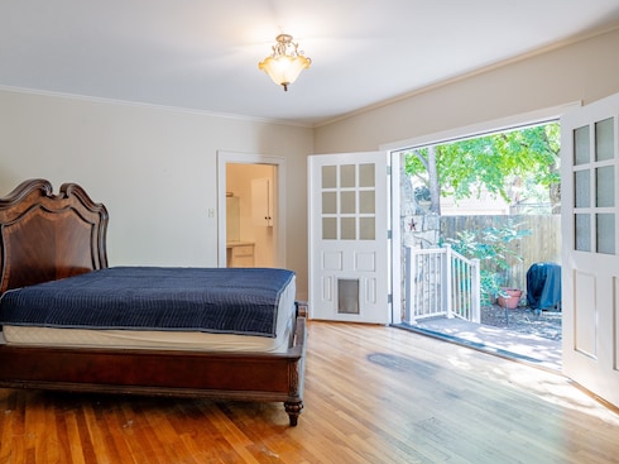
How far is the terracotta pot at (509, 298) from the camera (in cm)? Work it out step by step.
Opposite edges: (496, 298), (521, 298)
Actual size ≈ 34.9 cm
Size in the image = 521 − 496 = 25 px
Focal length ≈ 380 px
Depth = focal length × actual size ÷ size in the image = 380 × 34.9 ÷ 25 = 530.5 cm
